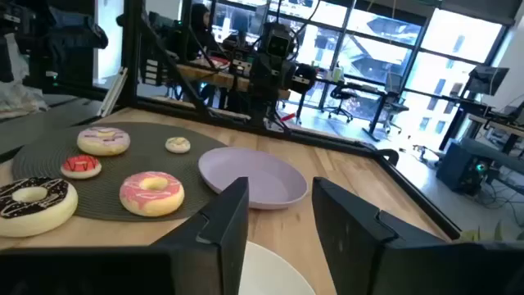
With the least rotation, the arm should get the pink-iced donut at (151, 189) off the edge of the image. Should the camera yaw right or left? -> Right
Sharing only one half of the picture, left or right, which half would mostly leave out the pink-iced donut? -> Right
